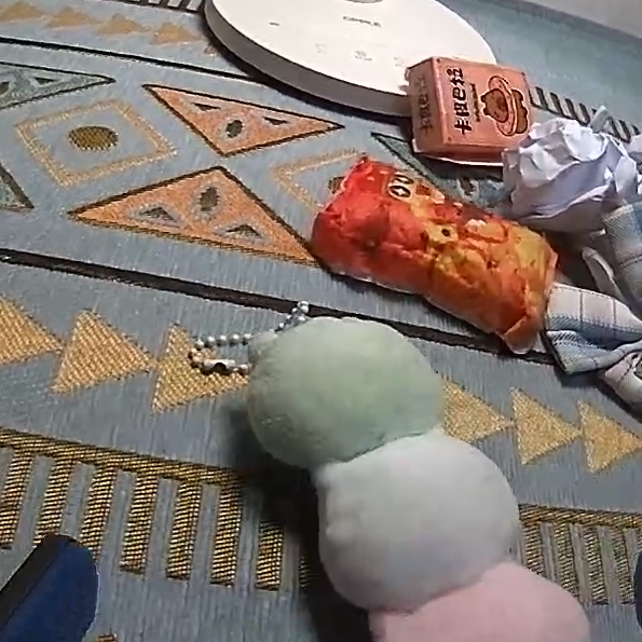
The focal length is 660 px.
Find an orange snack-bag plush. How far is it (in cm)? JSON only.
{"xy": [390, 232], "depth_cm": 21.0}
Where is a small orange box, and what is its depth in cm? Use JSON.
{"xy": [467, 110], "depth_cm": 26.7}
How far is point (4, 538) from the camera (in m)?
0.132
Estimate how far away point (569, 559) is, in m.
0.177
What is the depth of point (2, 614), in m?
0.081
